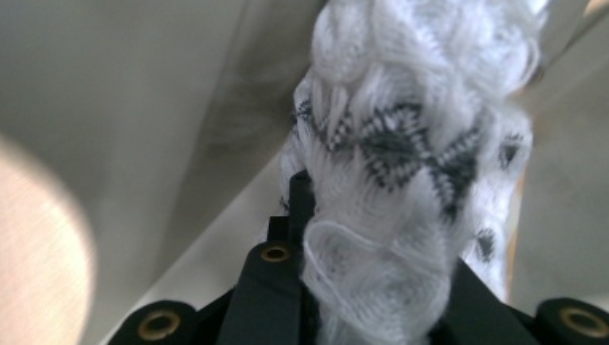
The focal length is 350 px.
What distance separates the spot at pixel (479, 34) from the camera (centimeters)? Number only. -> 6.4
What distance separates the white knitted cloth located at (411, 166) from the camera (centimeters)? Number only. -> 5.7
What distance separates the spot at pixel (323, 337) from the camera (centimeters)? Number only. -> 6.3
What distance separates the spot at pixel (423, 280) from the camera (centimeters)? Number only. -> 5.8
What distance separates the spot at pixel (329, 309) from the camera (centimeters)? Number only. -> 6.2
